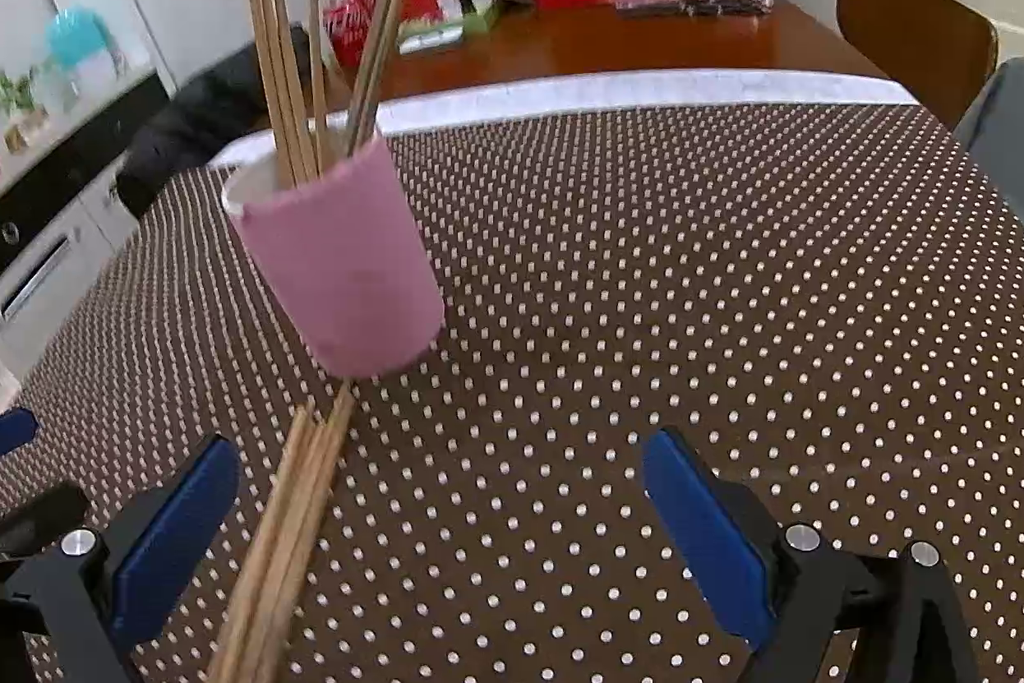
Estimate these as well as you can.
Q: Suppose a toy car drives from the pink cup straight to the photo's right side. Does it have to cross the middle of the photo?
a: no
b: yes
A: b: yes
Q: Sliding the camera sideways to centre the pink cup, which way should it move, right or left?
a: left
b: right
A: a: left
